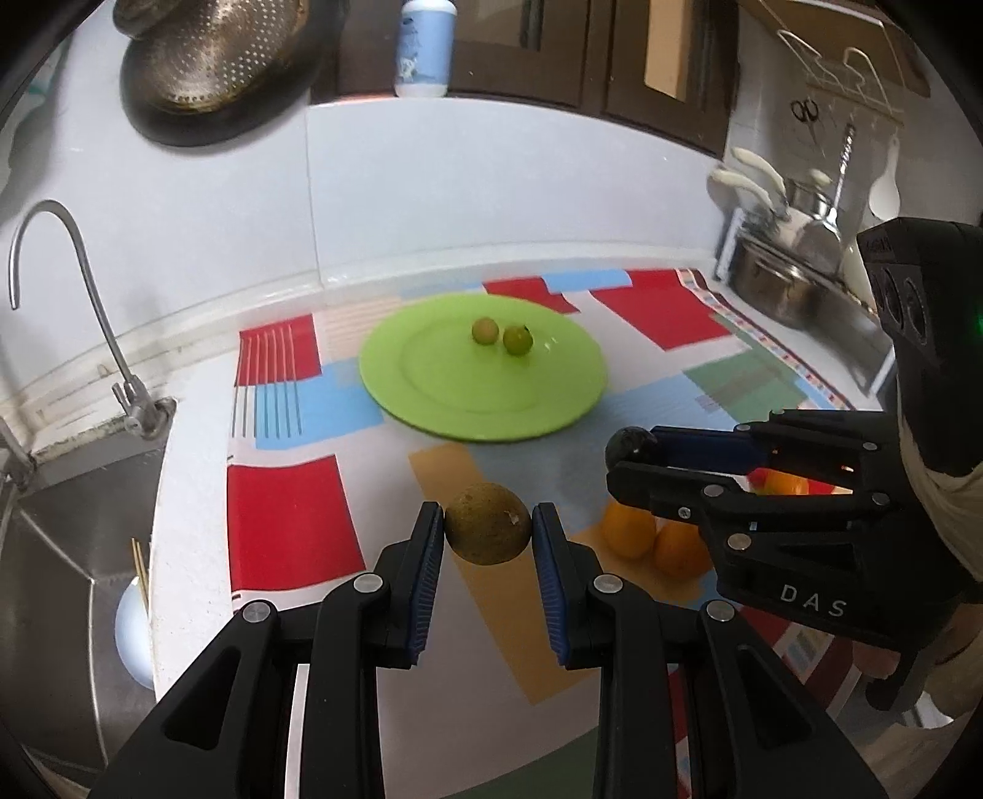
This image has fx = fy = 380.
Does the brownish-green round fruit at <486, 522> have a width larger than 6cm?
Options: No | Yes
No
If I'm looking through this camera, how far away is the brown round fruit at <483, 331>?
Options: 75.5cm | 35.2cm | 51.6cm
35.2cm
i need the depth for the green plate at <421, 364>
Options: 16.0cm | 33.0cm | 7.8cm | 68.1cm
33.0cm
